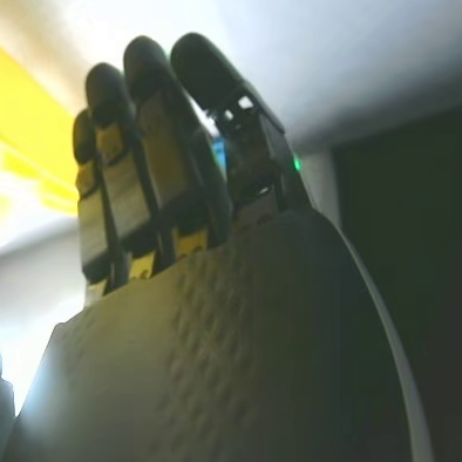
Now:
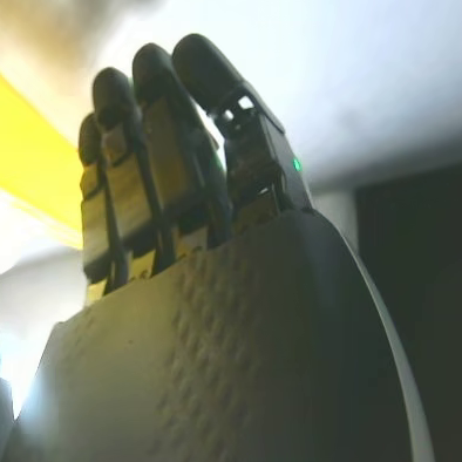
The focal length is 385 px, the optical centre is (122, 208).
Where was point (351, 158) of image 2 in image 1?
[322, 115]
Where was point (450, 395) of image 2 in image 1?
[433, 336]
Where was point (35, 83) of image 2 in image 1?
[9, 52]
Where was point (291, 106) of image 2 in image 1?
[255, 62]
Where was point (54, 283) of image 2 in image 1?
[50, 263]
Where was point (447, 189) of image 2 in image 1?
[419, 141]
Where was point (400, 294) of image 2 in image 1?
[380, 245]
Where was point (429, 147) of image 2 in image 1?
[397, 99]
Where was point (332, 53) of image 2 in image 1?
[286, 5]
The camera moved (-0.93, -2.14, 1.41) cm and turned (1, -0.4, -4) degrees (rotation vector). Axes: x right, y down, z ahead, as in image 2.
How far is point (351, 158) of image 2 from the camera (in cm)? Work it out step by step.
Same point in image 1: (322, 115)
Lens distortion: small
With the camera's turn undone = (322, 115) rotated by (-1, 0.4, 4) degrees = (330, 136)
Parallax in y = 136 − 158 = -22 px
Pixels from centre = 136 − 208 = -72 px
Depth = (focal length × move down − pixels from centre × move ahead) / parallax = (385 × (-2.14) − (-72) × 1.41) / (-22) = (-823.9 − (-101.52)) / (-22) = -722.38 / (-22) = 32.8 cm
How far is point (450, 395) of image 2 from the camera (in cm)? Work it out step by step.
Same point in image 1: (433, 336)
Lens distortion: too large to triangulate
Depth by eye ≈ 32.9 cm
